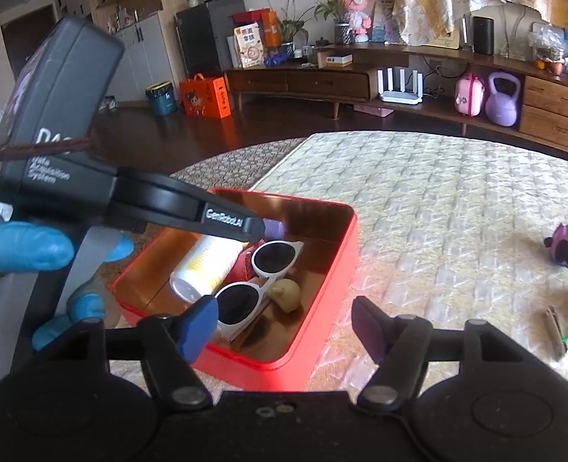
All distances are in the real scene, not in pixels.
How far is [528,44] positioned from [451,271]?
176.2cm

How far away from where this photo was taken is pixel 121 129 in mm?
2748

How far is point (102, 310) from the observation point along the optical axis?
0.478 feet

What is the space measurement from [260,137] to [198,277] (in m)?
1.722

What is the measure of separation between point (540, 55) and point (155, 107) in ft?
9.698

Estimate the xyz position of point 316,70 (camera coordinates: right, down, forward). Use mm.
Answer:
(192, -956, 1767)

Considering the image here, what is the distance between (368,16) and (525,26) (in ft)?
3.162

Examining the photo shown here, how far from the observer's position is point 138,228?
0.153 metres

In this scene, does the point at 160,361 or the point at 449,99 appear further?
the point at 449,99

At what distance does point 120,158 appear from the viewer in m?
2.108

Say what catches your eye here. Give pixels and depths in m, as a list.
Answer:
- sunglasses (275,258): 0.315 m
- brown stick (554,332): 0.211 m

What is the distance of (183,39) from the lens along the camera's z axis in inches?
89.41

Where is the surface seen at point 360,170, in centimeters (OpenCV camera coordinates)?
(11.7, -9.3, 48.4)

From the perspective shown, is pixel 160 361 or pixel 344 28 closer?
pixel 160 361

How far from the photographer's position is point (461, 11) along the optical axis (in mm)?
1200

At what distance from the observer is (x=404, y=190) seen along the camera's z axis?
427mm

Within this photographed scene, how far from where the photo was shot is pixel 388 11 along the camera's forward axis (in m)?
1.529

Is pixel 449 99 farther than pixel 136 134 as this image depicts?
No
